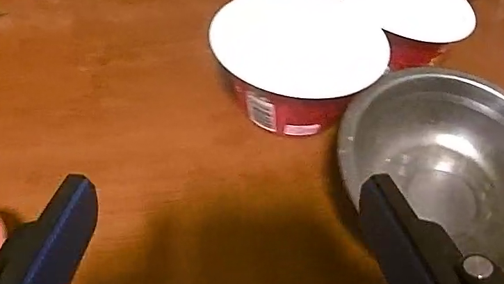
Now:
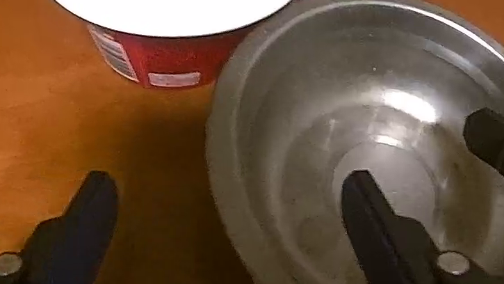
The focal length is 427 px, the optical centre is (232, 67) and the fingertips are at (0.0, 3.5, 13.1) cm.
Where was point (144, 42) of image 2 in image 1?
[290, 103]
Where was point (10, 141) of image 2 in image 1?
[180, 174]
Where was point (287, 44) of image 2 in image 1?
[376, 105]
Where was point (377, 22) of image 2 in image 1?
[434, 89]
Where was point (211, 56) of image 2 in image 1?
[328, 113]
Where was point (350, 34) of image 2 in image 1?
[414, 97]
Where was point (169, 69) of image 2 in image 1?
[300, 122]
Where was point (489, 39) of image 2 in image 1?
out of view
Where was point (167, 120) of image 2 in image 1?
[295, 160]
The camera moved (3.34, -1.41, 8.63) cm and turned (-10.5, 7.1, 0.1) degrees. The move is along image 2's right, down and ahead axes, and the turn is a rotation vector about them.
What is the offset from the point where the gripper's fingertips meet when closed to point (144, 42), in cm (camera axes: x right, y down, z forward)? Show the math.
Same point in image 1: (290, 103)
Lens distortion: small
With the camera's turn undone = (290, 103) rotated by (10.5, -7.1, -0.1) degrees = (237, 24)
Disparity in x = 237 − 144 = 93 px
Pixels from centre = 237 − 232 = 5 px
Depth = (focal length × move right − pixels from centre × move ahead) ÷ disparity = (427 × 3.34 − 5 × 8.63) ÷ 93 = (1426.18 − 43.15) ÷ 93 = 1383.03 ÷ 93 = 14.9 cm
Right of the camera = (x − centre x) × depth ÷ focal length = (144 − 232) × 14.9 ÷ 427 = -3.1 cm
Down from the camera = (y − centre y) × depth ÷ focal length = (42 − 67) × 14.9 ÷ 427 = -0.9 cm
Offset = (right, down, depth) − fingertips = (-3.1, -0.9, 14.9) − (0.0, 3.5, 13.1) = (-3.1, -4.4, 1.8) cm
If I closed now, would that point be between the fingertips? no
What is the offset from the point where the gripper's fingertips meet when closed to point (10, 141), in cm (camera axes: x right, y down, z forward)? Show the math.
Same point in image 1: (180, 174)
Lens distortion: too large to triangulate
Depth ≈ 15.9 cm
Right of the camera ≈ -9.2 cm
Down from the camera ≈ 3.1 cm
Offset = (right, down, depth) − fingertips = (-9.2, 3.1, 15.9) − (0.0, 3.5, 13.1) = (-9.2, -0.4, 2.8) cm
If I closed now, would that point be between the fingertips? no
